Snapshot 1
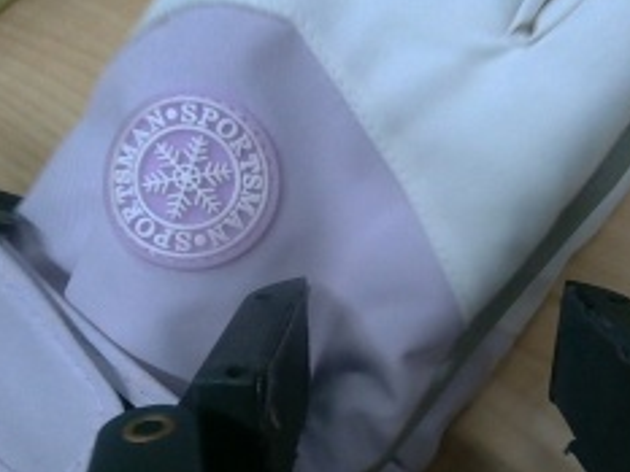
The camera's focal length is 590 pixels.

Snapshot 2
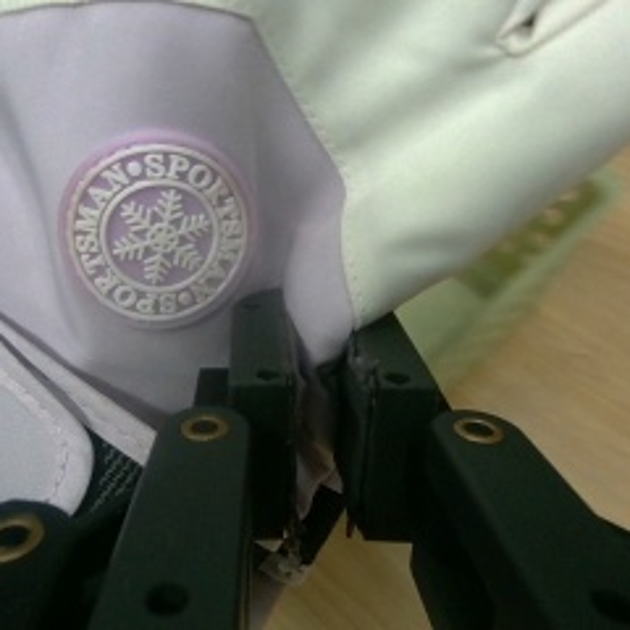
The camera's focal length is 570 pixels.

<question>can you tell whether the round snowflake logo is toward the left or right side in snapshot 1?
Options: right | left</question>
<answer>left</answer>
